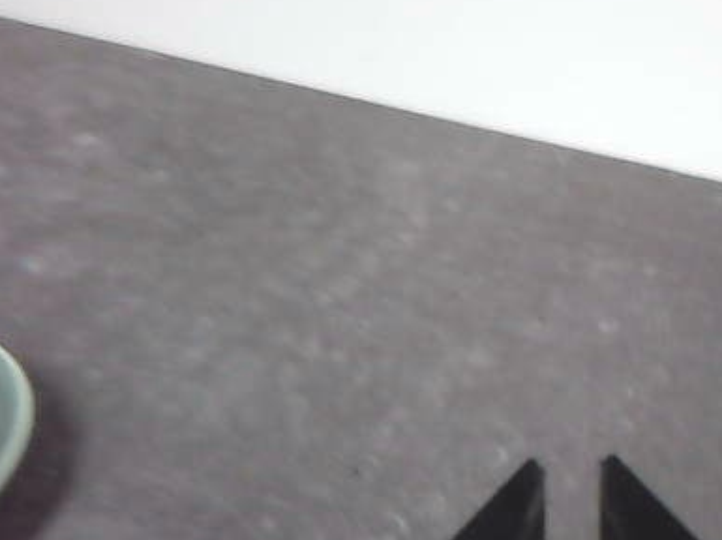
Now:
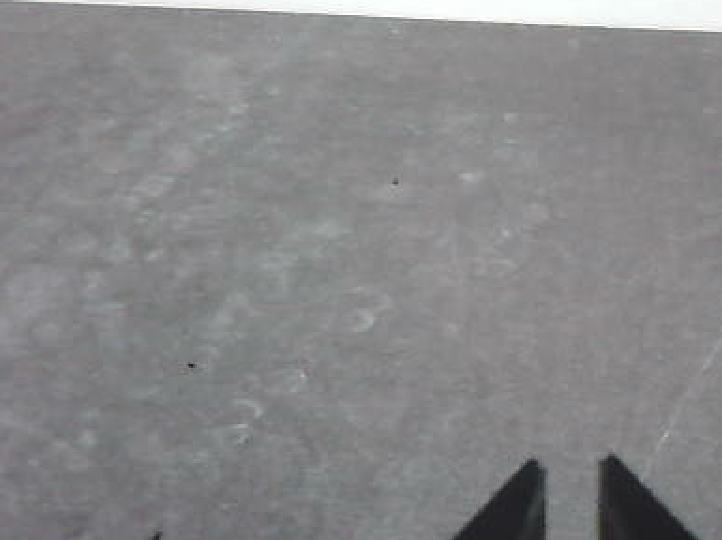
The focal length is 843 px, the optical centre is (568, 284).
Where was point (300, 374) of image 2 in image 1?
[441, 498]
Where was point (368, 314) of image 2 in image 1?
[503, 450]
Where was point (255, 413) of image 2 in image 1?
[402, 529]
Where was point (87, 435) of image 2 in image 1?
[269, 523]
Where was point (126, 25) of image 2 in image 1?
[336, 116]
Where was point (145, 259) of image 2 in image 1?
[331, 359]
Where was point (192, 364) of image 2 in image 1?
[356, 471]
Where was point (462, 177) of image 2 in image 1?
[599, 326]
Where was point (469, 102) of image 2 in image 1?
[615, 247]
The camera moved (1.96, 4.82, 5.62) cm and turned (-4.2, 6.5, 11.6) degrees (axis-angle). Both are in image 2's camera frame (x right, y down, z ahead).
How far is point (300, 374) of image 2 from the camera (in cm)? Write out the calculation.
Same point in image 1: (441, 498)
Lens distortion: small
Corrected for the turn = (441, 498) rotated by (4.2, -6.5, -11.6) degrees = (385, 468)
Shift in y = 468 − 374 = 94 px
Pixels from centre = 468 − 284 = 184 px
Depth = (focal length × move down − pixels from centre × move ahead) ÷ shift = (843 × 4.82 − 184 × 5.62) ÷ 94 = (4063.26 − 1034.08) ÷ 94 = 3029.18 ÷ 94 = 32.2 cm
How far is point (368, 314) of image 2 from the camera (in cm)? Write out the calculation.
Same point in image 1: (503, 450)
Lens distortion: small
Corrected for the turn = (503, 450) rotated by (4.2, -6.5, -11.6) degrees = (436, 408)
Shift in y = 408 − 314 = 94 px
Pixels from centre = 408 − 284 = 124 px
Depth = (focal length × move down − pixels from centre × move ahead) ÷ shift = (843 × 4.82 − 124 × 5.62) ÷ 94 = (4063.26 − 696.88) ÷ 94 = 3366.38 ÷ 94 = 35.8 cm
